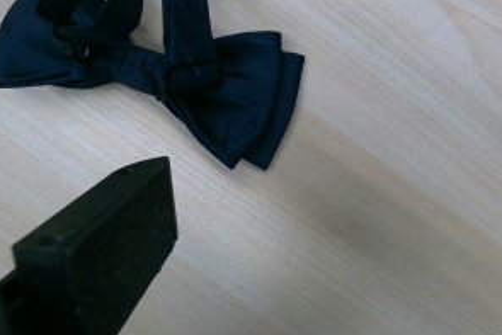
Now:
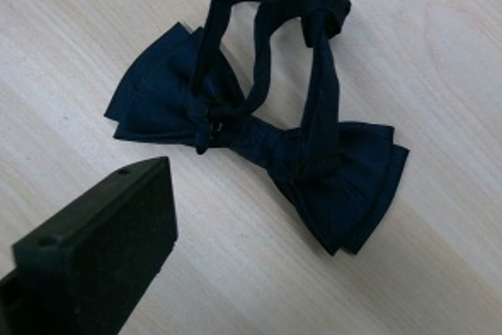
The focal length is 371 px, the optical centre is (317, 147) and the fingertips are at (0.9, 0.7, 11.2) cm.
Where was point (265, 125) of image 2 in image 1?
[145, 51]
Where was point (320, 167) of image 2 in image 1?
[194, 76]
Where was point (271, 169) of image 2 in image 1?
[158, 93]
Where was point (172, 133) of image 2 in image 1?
[50, 72]
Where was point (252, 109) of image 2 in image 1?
[125, 34]
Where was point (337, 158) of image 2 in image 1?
[214, 67]
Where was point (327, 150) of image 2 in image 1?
[197, 56]
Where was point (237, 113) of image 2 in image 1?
[106, 38]
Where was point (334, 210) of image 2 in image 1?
[230, 125]
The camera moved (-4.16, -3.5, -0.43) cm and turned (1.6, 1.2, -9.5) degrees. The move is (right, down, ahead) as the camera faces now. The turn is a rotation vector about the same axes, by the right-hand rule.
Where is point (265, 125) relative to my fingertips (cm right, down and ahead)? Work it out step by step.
In image 1: (145, 51)
Lens distortion: small
Corrected for the turn = (145, 51) rotated by (-1.6, -1.2, 9.5) degrees = (154, 33)
Disparity in x = 154 - 265 = -111 px
Pixels from centre = 154 - 317 = -163 px
Depth = (focal length · move right - pixels from centre · move ahead) / disparity = (371 · (-4.16) - (-163) · (-0.43)) / (-111) = (-1543.36 - 70.09) / (-111) = -1613.45 / (-111) = 14.5 cm
Right of the camera = (x - centre x) · depth / focal length = (265 - 317) · 14.5 / 371 = -2.0 cm
Down from the camera = (y - centre y) · depth / focal length = (125 - 147) · 14.5 / 371 = -0.9 cm
From the fingertips = (right, down, depth) - fingertips = (-2.0, -0.9, 14.5) - (0.9, 0.7, 11.2) = (-2.9, -1.6, 3.3) cm
Between the fingers? no
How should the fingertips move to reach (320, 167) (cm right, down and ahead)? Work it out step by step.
In image 1: (194, 76)
Lens distortion: small
Corrected for the turn = (194, 76) rotated by (-1.6, -1.2, 9.5) degrees = (199, 66)
Disparity in x = 199 - 320 = -121 px
Pixels from centre = 199 - 317 = -118 px
Depth = (focal length · move right - pixels from centre · move ahead) / disparity = (371 · (-4.16) - (-118) · (-0.43)) / (-121) = (-1543.36 - 50.74) / (-121) = -1594.1 / (-121) = 13.2 cm
Right of the camera = (x - centre x) · depth / focal length = (320 - 317) · 13.2 / 371 = 0.1 cm
Down from the camera = (y - centre y) · depth / focal length = (167 - 147) · 13.2 / 371 = 0.7 cm
From the fingertips = (right, down, depth) - fingertips = (0.1, 0.7, 13.2) - (0.9, 0.7, 11.2) = (-0.8, 0.0, 2.0) cm
Between the fingers? no
